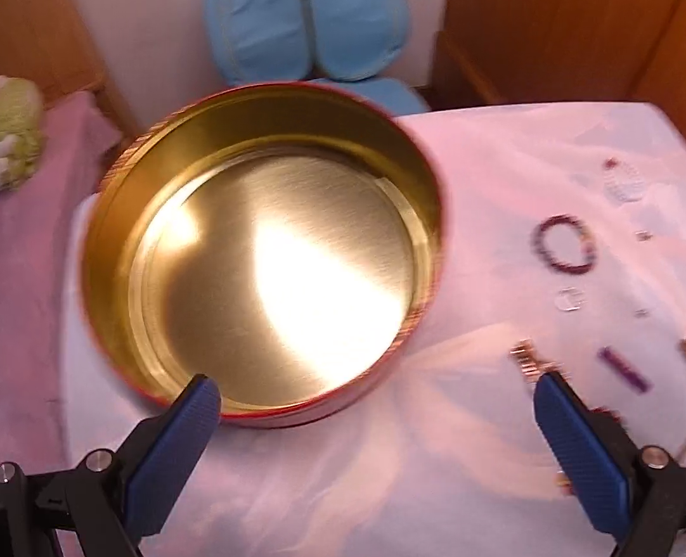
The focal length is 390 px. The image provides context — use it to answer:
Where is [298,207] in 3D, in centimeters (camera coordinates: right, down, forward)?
(-3.9, -6.1, 33.4)

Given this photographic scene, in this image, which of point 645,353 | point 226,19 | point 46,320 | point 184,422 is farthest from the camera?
point 226,19

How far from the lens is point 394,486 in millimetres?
243

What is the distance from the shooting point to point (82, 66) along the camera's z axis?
0.776 m

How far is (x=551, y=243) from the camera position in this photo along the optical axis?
313mm

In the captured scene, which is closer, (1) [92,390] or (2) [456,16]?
(1) [92,390]

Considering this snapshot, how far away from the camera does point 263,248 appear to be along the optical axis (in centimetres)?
32.0

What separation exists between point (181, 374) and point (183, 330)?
36 mm

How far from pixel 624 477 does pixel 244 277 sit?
0.292 metres

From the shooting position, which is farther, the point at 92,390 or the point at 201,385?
the point at 92,390

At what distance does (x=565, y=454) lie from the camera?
0.265 ft

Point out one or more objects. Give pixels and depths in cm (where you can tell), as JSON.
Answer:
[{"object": "green plush toy", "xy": [9, 134]}, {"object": "round red tin", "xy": [266, 407]}, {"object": "cloth-covered table", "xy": [380, 521], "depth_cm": 23.2}]

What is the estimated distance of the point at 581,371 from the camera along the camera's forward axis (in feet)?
0.867

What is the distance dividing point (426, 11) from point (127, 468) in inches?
52.98

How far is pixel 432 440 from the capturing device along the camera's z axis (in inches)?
10.02

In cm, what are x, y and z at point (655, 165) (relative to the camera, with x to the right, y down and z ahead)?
(38.0, -14.0, 34.8)

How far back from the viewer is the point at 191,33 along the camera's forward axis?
3.024 ft

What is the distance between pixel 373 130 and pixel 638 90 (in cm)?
54.3
